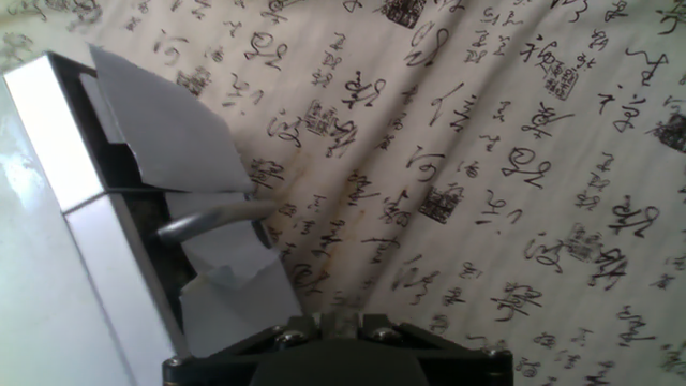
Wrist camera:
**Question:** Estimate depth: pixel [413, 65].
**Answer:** 47.3 cm

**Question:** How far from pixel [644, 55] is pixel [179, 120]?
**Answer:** 42.7 cm

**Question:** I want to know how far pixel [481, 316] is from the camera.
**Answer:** 47.5 cm

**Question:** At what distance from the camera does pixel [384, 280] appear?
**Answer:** 48.4 cm

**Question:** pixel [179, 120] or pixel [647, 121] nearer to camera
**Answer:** Pixel [179, 120]

